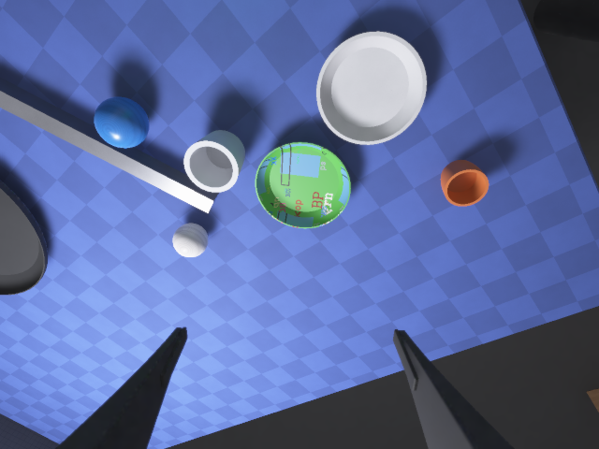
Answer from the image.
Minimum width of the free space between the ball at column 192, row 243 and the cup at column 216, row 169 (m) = 0.06
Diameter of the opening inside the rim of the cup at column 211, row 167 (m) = 0.04
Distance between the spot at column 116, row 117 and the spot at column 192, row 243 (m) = 0.13
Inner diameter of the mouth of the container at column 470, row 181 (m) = 0.03
